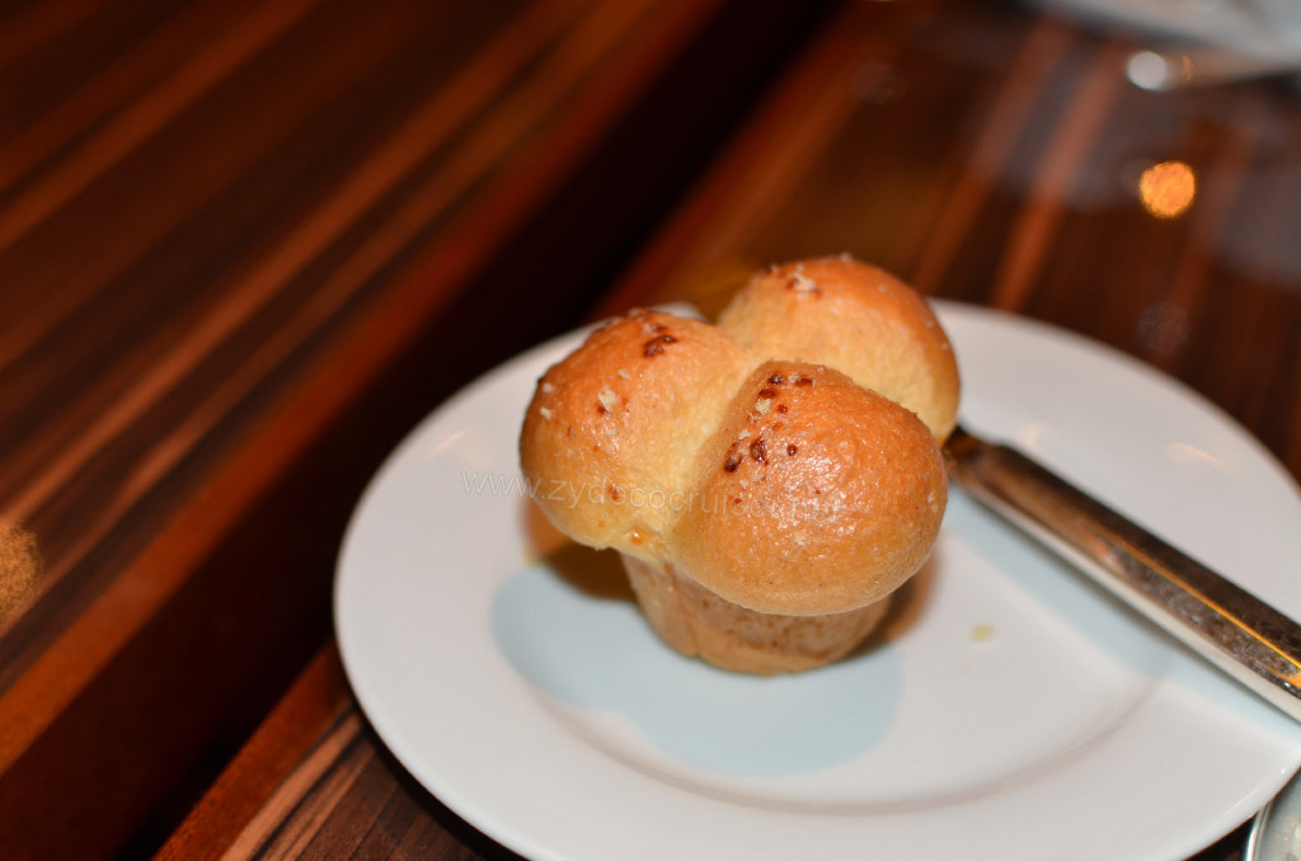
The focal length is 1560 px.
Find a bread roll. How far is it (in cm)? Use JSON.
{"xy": [755, 461], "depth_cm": 24.1}
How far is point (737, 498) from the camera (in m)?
0.240
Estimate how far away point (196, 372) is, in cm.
32.2
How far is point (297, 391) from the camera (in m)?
0.315
